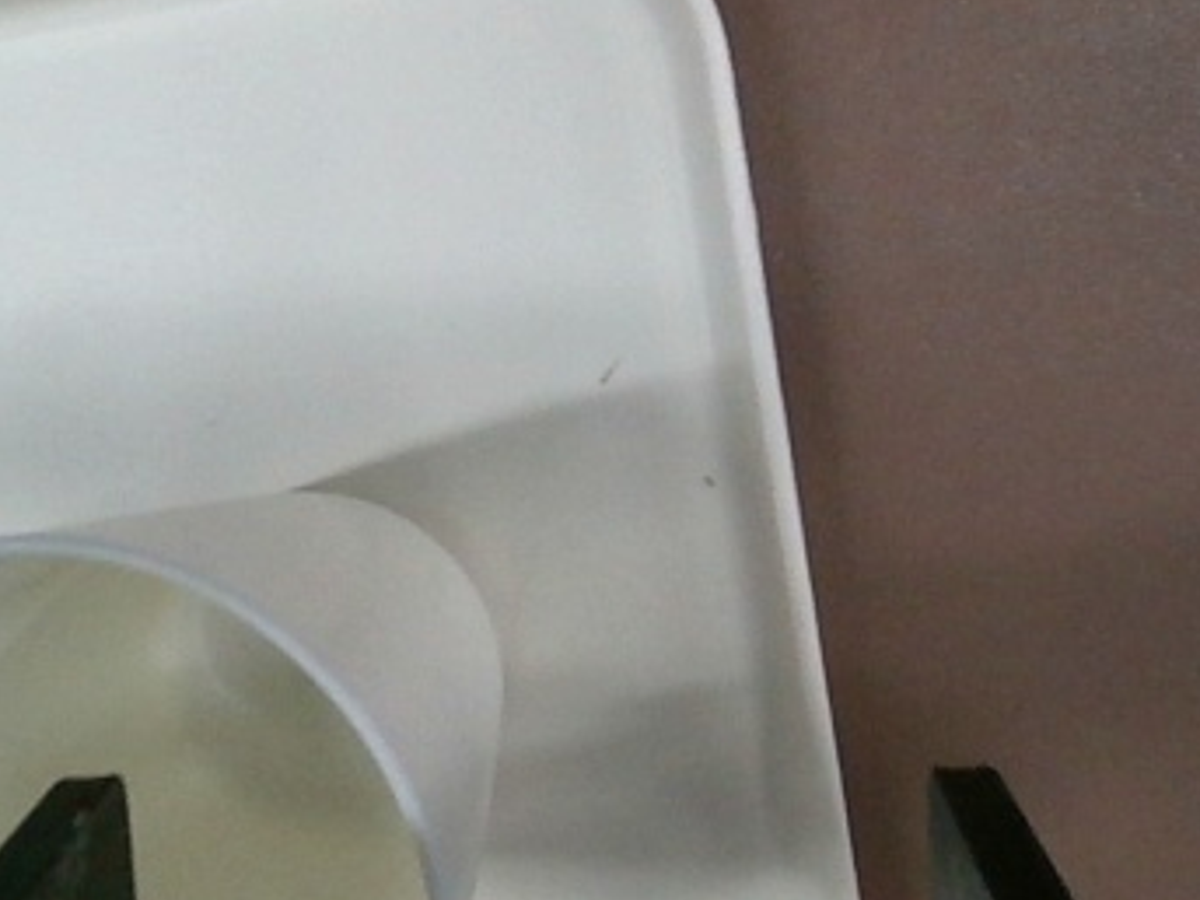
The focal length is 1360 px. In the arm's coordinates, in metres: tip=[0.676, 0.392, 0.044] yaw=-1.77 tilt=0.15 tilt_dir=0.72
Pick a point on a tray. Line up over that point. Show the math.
Tray: pixel (348, 190)
Where the gripper would land: (527, 792)
Offset right in the picture ≈ -0.035 m
Offset up in the picture ≈ 0.076 m
Picture right, in the arm's axes = (cos(yaw), sin(yaw)) = (cos(-1.77), sin(-1.77)) = (-0.198, -0.980)
Picture up, in the arm's axes = (-sin(yaw), cos(yaw)) = (0.980, -0.198)
Move = offset right × picture right + offset up × picture up = -0.035 × (-0.198, -0.980) + 0.076 × (0.980, -0.198) = (0.081, 0.019) m
New position = tip + move = (0.676, 0.392) + (0.081, 0.019) = (0.757, 0.411) m
Distance to move = √(0.081² + 0.019²) = 0.083 m
Lined up before moving (within 0.02 m)? 0.083 ≥ 0.02, so no
